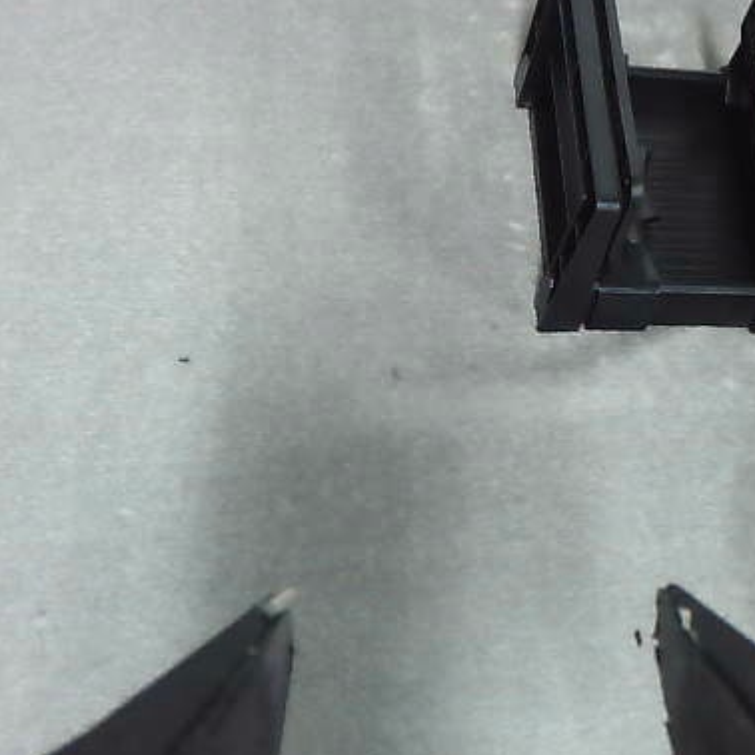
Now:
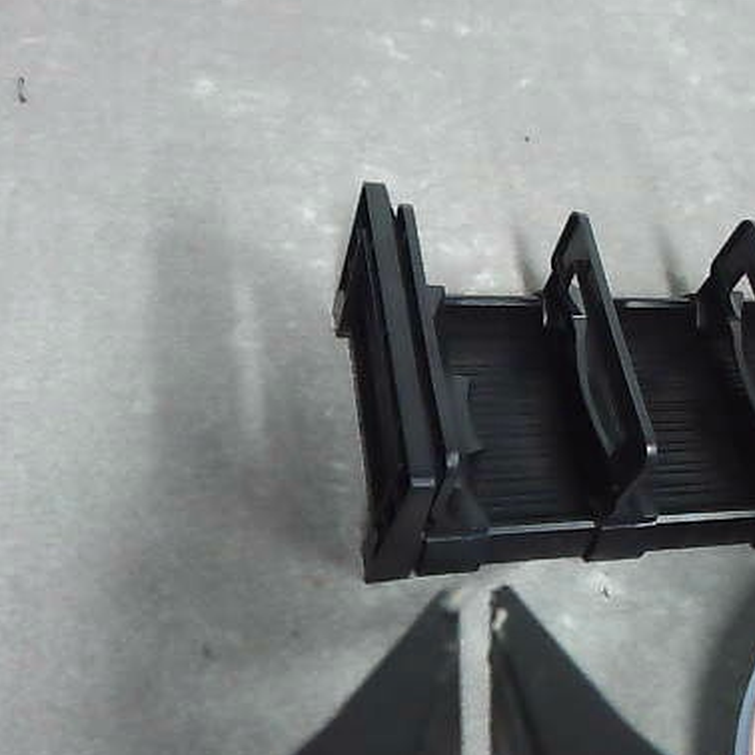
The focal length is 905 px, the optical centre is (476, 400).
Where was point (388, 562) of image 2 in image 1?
[561, 307]
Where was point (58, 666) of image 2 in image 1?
[268, 370]
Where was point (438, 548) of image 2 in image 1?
[609, 301]
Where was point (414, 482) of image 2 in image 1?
[600, 206]
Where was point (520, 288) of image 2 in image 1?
[703, 67]
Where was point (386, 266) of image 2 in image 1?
[580, 6]
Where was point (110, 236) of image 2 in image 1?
[309, 2]
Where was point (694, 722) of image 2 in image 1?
out of view
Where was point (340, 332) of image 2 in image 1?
[520, 102]
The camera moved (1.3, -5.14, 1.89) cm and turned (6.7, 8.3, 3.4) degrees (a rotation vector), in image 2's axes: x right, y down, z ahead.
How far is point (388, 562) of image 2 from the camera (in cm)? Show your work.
Match in image 1: (561, 307)
Lens distortion: small
With the camera's turn undone = (561, 307) rotated by (-6.7, -8.3, -3.4) degrees = (427, 412)
Shift in y = 412 − 562 = -150 px
Pixels from centre = 412 − 400 = 12 px
Depth = (focal length × move down − pixels from centre × move ahead) ÷ shift = (905 × (-5.14) − 12 × 1.89) ÷ (-150) = (-4651.7 − 22.68) ÷ (-150) = -4674.38 ÷ (-150) = 31.2 cm
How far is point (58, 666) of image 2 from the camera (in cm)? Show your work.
Match in image 1: (268, 370)
Lens distortion: small
With the camera's turn undone = (268, 370) rotated by (-6.7, -8.3, -3.4) degrees = (125, 494)
Shift in y = 494 − 666 = -172 px
Pixels from centre = 494 − 400 = 94 px
Depth = (focal length × move down − pixels from centre × move ahead) ÷ shift = (905 × (-5.14) − 94 × 1.89) ÷ (-172) = (-4651.7 − 177.66) ÷ (-172) = -4829.36 ÷ (-172) = 28.1 cm
